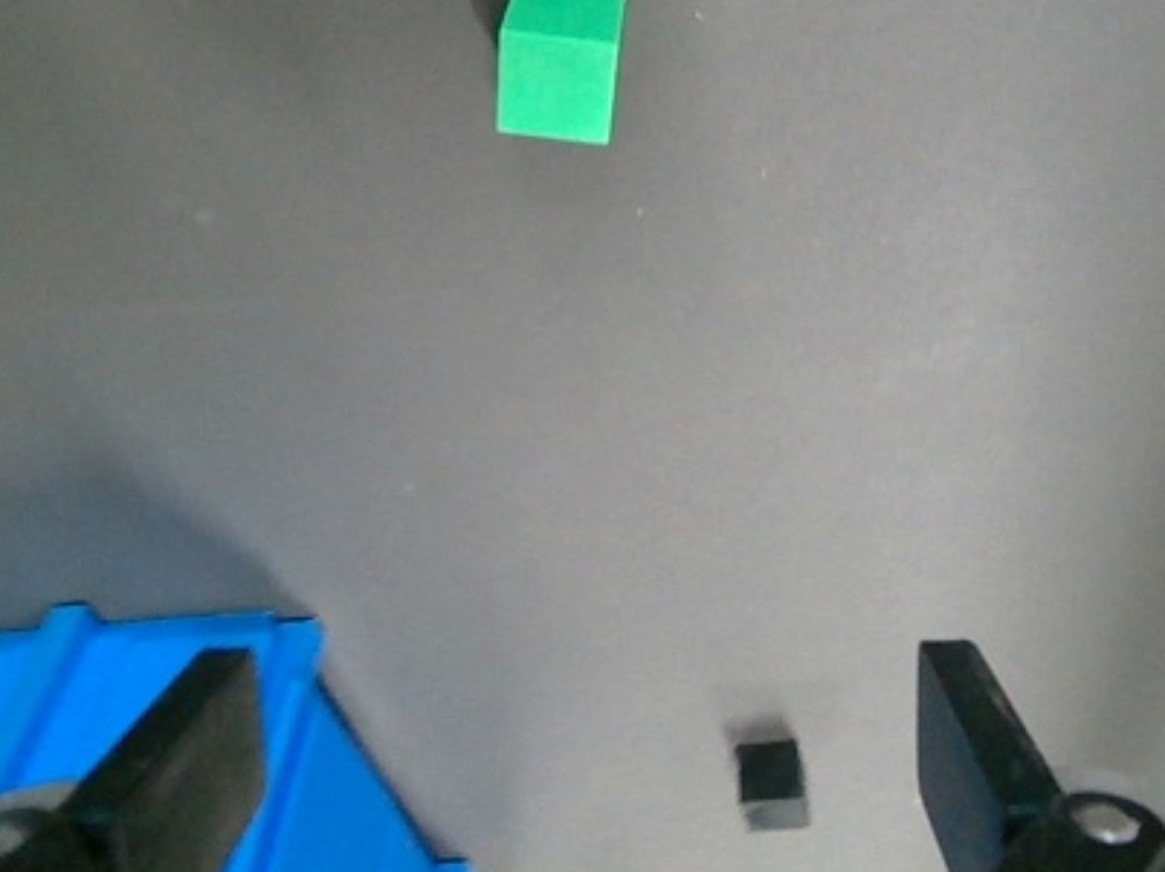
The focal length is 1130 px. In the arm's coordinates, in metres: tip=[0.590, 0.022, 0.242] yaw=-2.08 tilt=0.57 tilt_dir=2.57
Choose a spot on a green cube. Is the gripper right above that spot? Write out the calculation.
Green cube: pixel (554, 65)
Spot straight below the gripper: (651, 17)
Error right in the picture: about -0.028 m
Error up in the picture: about -0.001 m
Picture right, in the arm's axes = (cos(yaw), sin(yaw)) = (cos(-2.08), sin(-2.08)) = (-0.487, -0.873)
Picture up, in the arm's axes = (-sin(yaw), cos(yaw)) = (0.873, -0.487)
Move = error right * picture right + error up * picture up = -0.028 * (-0.487, -0.873) + (-0.001) * (0.873, -0.487) = (0.013, 0.025) m
Target = tip + move = (0.590, 0.022) + (0.013, 0.025) = (0.603, 0.047) m
Distance to move = sqrt(0.013^2 + 0.025^2) = 0.028 m
Lined up (within 0.02 m)? 0.028 >= 0.02, so no
